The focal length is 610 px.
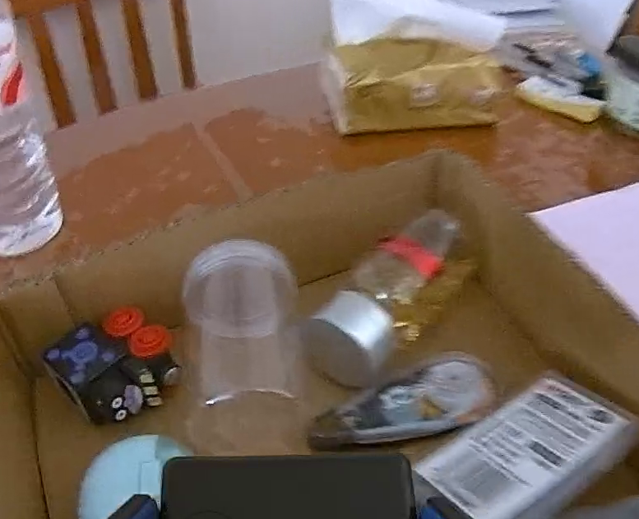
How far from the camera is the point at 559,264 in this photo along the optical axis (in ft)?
0.85

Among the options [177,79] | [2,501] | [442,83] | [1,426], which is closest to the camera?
[2,501]

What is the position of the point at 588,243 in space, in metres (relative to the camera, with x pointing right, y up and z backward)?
(0.176, 0.016, -0.375)

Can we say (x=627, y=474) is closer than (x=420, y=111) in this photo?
Yes

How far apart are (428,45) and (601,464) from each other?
1.179 ft

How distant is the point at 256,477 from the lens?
5.66 inches

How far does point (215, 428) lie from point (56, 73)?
0.98 metres

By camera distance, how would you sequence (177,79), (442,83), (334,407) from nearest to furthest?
(334,407) < (442,83) < (177,79)

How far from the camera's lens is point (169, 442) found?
0.23 meters

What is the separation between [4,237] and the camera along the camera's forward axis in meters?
0.37

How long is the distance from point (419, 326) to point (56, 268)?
170 millimetres

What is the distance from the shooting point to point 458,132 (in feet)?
1.59

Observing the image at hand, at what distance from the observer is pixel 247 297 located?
0.26 meters

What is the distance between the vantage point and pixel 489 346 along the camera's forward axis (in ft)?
0.96

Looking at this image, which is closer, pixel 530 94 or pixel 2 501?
pixel 2 501

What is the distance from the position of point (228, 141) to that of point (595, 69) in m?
0.37

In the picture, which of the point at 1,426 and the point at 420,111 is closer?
the point at 1,426

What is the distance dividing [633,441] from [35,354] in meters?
0.27

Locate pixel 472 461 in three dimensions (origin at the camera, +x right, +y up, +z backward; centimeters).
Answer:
(5.9, -7.5, -21.7)

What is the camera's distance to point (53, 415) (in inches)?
10.49

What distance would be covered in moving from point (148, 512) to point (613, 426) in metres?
0.18

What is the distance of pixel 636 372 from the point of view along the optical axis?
0.730ft

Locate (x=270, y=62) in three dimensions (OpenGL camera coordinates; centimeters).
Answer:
(-10.2, 43.0, -127.9)
